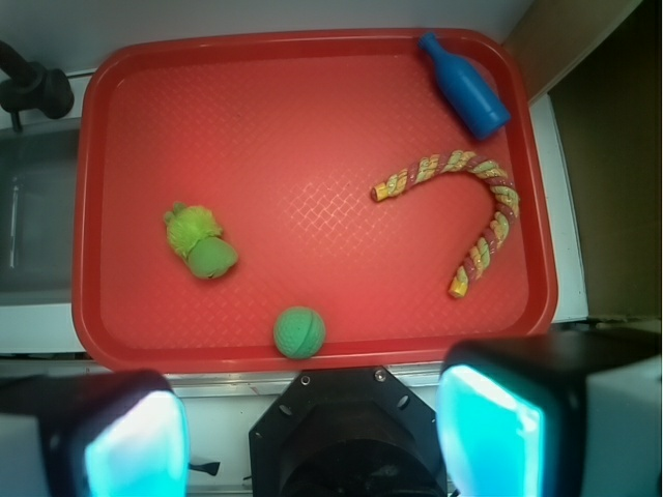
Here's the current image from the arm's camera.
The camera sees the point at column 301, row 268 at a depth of 30.9 cm.
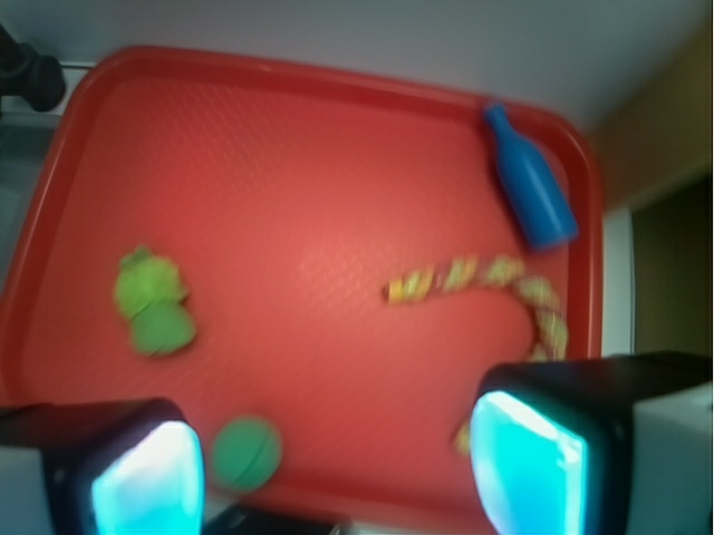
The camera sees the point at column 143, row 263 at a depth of 24.8 cm.
